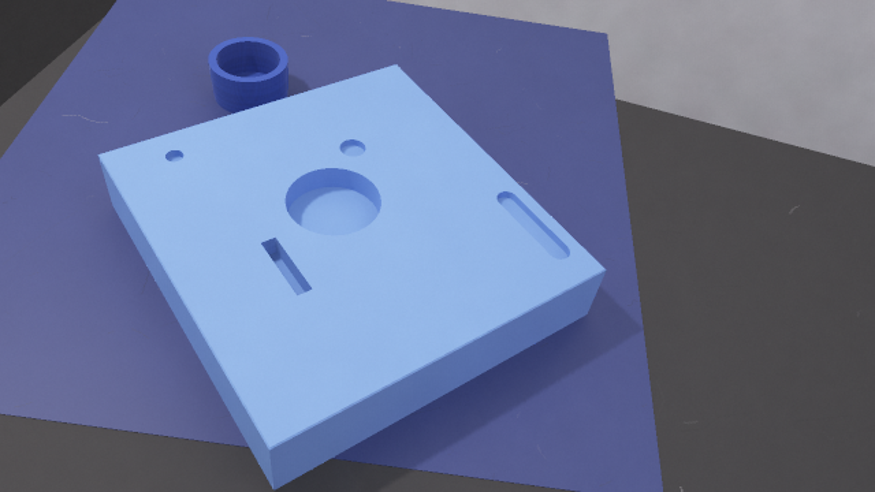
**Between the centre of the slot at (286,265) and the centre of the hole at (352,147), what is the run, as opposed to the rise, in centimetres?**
6.8

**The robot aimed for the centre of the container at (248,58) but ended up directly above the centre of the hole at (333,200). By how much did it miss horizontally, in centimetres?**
10.9

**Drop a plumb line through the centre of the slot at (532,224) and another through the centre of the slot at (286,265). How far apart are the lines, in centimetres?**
9.5

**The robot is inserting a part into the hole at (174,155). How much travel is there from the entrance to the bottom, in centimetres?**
0.3

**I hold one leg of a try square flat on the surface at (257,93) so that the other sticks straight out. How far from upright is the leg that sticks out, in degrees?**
89

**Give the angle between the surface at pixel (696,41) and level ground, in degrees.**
90

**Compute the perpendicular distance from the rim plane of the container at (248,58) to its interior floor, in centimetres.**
1.7

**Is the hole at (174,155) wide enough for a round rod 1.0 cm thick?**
no

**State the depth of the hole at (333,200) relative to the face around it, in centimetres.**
1.0

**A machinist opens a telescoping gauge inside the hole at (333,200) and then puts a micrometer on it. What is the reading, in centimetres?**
3.6

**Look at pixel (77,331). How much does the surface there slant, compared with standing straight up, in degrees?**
90

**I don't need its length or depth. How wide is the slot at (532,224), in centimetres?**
0.9

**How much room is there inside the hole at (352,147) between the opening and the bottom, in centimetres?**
0.3

